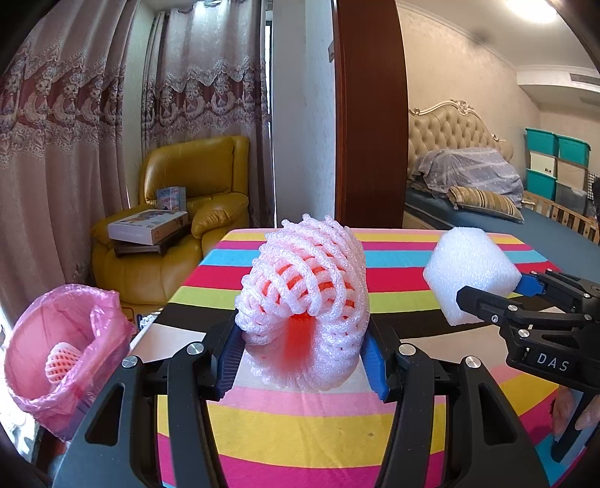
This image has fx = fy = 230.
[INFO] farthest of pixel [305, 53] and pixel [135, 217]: Pixel [305, 53]
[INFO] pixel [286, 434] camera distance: 13.1 cm
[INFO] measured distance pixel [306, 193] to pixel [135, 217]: 112.4 cm
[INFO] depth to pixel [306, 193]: 161.2 cm
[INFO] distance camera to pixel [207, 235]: 95.1 cm
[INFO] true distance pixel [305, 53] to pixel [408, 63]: 113.6 cm
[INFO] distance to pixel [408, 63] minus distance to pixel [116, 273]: 67.4 cm
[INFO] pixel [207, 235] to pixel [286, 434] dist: 93.2 cm
